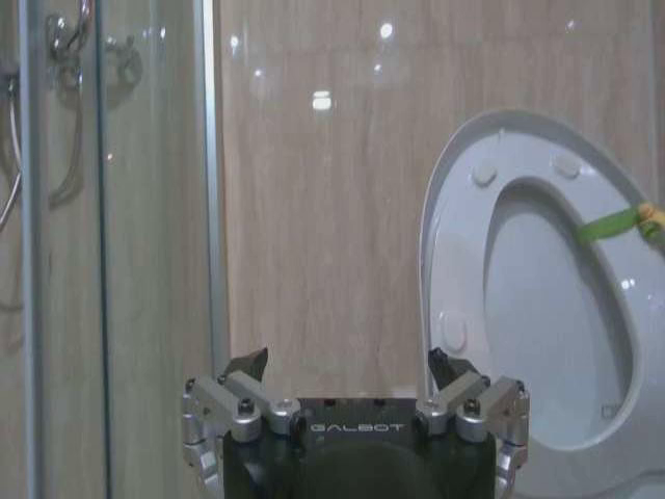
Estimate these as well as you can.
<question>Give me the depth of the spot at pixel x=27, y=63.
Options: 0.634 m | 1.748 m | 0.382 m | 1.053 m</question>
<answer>0.382 m</answer>
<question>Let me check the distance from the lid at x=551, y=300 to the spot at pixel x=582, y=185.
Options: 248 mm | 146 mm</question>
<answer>146 mm</answer>
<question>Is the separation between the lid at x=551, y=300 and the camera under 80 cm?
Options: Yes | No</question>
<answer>Yes</answer>
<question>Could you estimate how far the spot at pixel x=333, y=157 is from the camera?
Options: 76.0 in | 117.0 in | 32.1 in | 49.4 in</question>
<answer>32.1 in</answer>
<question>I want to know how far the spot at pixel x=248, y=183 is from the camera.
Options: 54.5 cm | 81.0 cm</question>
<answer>81.0 cm</answer>
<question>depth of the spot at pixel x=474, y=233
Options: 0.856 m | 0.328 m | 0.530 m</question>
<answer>0.530 m</answer>
